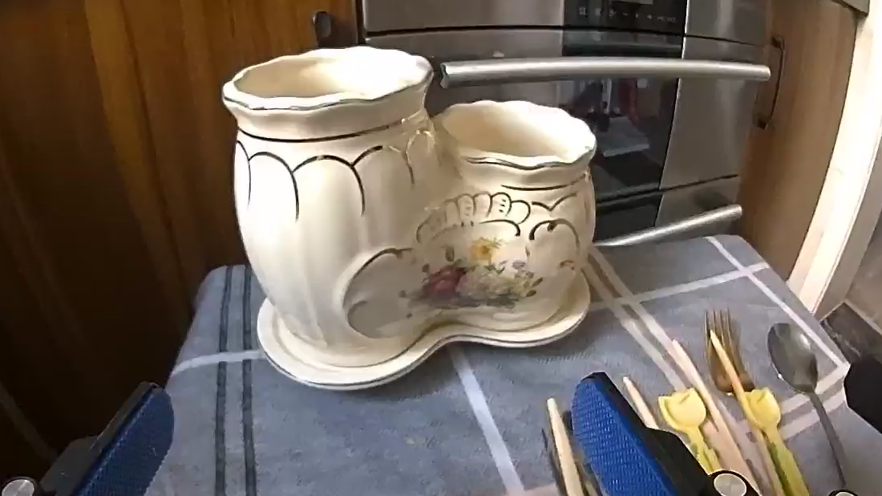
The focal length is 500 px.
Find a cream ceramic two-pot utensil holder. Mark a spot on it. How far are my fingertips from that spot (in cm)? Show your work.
Where the fingertips would meet: at (372, 375), depth ≈ 13.1 cm
Cream ceramic two-pot utensil holder: at (397, 232), depth ≈ 19.0 cm
Ahead = object depth - fingertip depth = 19.0 - 13.1 = 5.9 cm
Right of the fingertips ≈ 0.9 cm
Down from the fingertips ≈ -4.0 cm
Straight-line distance = sqrt(ahead^2 + right^2 + down^2) = sqrt(5.9^2 + 0.9^2 + (-4.0)^2) = 7.2 cm
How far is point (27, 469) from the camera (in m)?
0.464
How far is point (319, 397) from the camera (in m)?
0.246
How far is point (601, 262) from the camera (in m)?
0.324
